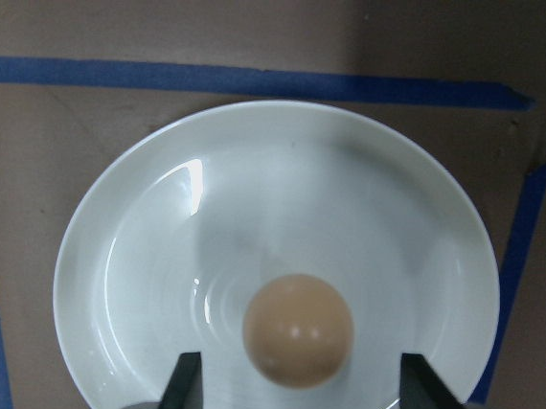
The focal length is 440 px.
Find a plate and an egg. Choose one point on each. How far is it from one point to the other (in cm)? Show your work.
Plate: at (244, 195), depth ≈ 18.4 cm
Egg: at (297, 321), depth ≈ 19.9 cm
Gap across the image ≈ 6.0 cm
Depth gap = 19.9 − 18.4 = 1.5 cm
Total distance = √(gap across the image² + depth gap²) = √(6.0² + 1.5²) = 6.2 cm
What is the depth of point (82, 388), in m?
0.199
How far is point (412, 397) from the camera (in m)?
0.133
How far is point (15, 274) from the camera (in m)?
0.204
